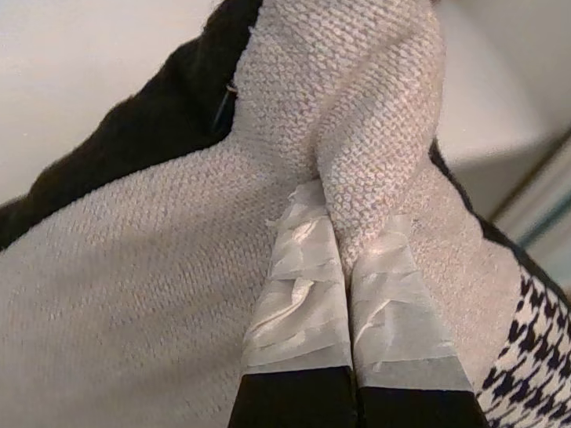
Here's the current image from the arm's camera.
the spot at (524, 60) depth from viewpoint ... 732 millimeters
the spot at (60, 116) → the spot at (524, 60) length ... 622 millimeters
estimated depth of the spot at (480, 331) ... 208 millimeters
